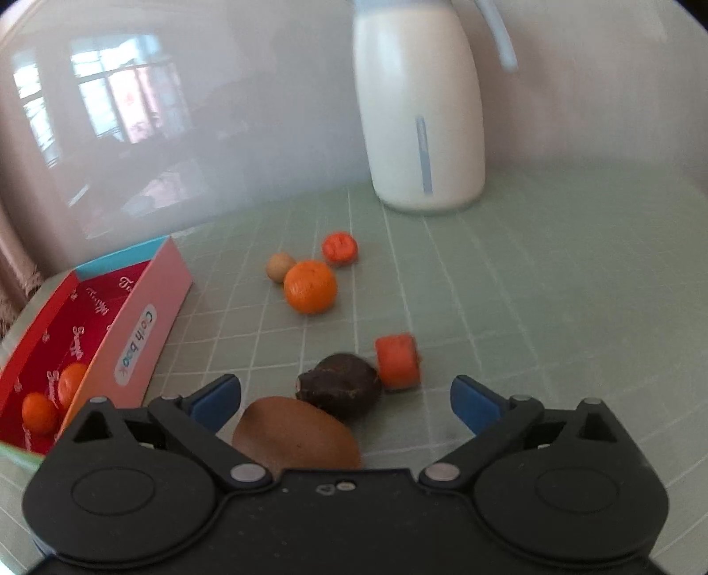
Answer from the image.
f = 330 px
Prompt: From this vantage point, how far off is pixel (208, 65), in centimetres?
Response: 32.2 centimetres

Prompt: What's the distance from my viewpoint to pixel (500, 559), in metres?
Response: 0.034 metres

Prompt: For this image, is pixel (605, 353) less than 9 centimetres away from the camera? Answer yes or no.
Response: no

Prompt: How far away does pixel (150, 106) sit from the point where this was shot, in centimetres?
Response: 34.9 centimetres

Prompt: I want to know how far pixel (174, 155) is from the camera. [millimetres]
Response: 401 millimetres

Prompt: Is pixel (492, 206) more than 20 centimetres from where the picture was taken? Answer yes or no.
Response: yes

